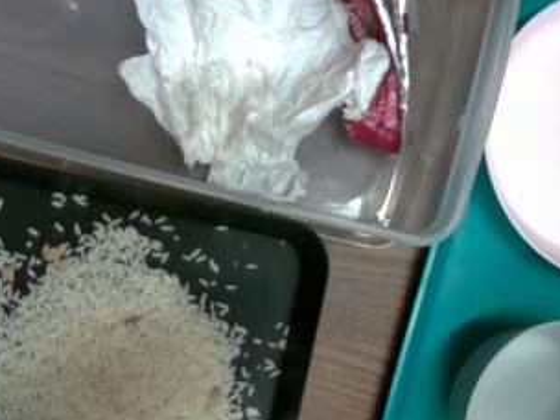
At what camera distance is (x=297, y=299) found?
360 millimetres

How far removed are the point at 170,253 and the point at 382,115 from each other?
0.474 feet

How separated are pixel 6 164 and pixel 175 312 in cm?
12.4

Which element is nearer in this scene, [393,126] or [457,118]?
[457,118]

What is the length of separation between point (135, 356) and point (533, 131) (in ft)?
0.926

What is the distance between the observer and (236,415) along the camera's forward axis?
1.154ft

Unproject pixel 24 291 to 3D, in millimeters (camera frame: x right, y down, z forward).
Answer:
(-142, 47, 346)

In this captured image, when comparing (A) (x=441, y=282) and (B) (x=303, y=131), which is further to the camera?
(A) (x=441, y=282)

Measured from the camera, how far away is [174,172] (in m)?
0.358

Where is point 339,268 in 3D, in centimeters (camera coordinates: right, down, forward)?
(3.7, 3.6, 36.6)

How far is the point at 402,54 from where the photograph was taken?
32.0 centimetres

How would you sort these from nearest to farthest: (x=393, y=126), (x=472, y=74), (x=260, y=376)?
1. (x=472, y=74)
2. (x=393, y=126)
3. (x=260, y=376)

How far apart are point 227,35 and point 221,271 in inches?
5.20

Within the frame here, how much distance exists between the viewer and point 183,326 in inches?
13.87

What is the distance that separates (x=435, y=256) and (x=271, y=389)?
12.9 cm

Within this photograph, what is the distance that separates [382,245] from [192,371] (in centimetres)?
13.7

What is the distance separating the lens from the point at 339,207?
0.363 meters

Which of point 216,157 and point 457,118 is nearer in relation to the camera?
point 457,118

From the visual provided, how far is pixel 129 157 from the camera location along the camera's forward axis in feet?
1.169

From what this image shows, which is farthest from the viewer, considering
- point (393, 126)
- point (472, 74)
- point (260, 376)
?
point (260, 376)

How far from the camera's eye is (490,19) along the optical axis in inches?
10.93

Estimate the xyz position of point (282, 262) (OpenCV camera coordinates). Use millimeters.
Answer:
(2, 32, 361)

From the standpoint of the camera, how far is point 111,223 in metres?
0.353
